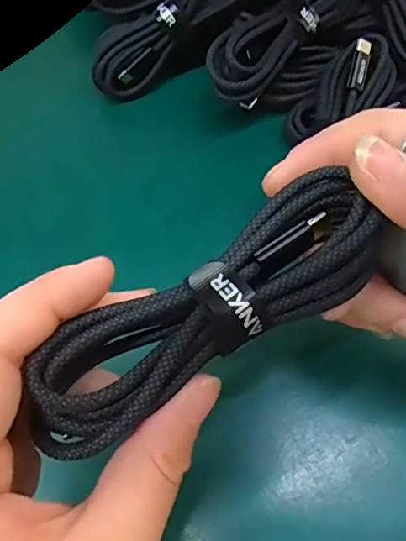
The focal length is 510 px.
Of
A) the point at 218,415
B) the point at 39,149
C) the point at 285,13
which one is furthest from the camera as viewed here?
the point at 39,149

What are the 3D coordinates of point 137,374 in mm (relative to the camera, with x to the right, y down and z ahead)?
(-17, 27, 130)

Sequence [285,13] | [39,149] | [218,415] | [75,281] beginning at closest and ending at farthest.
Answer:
[75,281] → [218,415] → [285,13] → [39,149]

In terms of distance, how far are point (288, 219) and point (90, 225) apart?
0.15m

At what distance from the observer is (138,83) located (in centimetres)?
30.1

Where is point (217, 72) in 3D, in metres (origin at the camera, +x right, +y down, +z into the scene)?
(0.007, -0.101, 0.265)

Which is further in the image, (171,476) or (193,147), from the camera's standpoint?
(193,147)

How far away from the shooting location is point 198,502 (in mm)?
229

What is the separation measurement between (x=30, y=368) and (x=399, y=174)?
0.346 ft

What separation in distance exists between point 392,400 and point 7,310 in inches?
7.65

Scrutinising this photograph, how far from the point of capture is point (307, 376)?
0.818 feet

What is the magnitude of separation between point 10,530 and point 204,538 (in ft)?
0.46

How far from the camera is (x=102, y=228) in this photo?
277 mm

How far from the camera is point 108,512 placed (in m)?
0.12

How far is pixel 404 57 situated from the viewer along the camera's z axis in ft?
0.93

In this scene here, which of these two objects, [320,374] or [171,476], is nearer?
[171,476]

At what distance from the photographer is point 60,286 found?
0.12 m

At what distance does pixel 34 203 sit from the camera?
28.7 centimetres

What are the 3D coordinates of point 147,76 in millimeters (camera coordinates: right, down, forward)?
(-32, -113, 299)

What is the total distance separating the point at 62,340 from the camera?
0.419 ft

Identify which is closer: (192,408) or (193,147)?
(192,408)

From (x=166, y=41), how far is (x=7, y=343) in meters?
0.23

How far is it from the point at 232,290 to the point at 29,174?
8.04 inches
